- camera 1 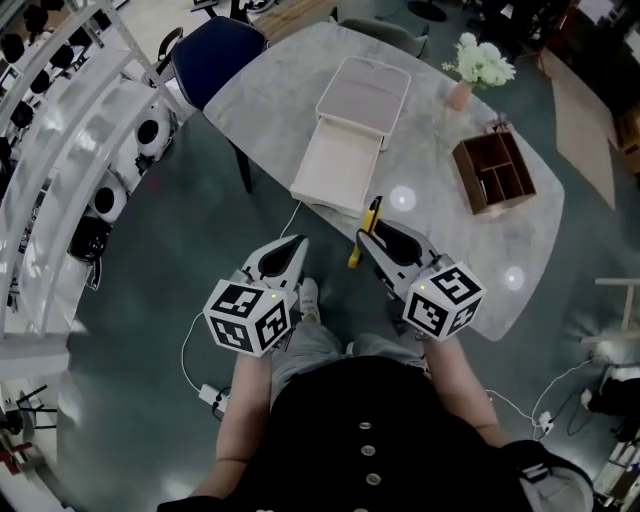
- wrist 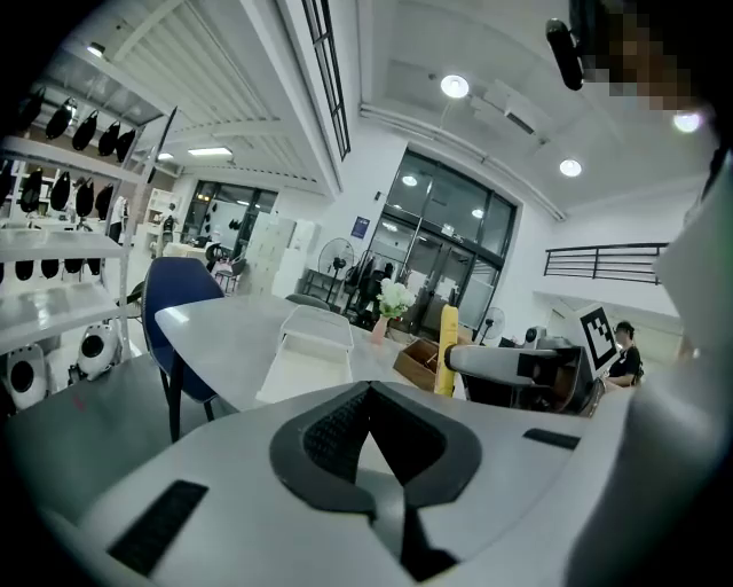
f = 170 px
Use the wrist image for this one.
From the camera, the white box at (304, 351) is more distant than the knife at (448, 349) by 29 centimetres.
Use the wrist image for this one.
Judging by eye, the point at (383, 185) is 358 centimetres from the camera.
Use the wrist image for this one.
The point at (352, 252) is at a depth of 368 centimetres.
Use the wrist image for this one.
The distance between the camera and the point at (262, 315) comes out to 62 centimetres.
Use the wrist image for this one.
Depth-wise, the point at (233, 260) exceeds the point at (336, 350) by 350 centimetres.
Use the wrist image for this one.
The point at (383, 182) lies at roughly 358 centimetres from the camera.
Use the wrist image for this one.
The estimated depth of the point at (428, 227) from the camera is 384 centimetres.
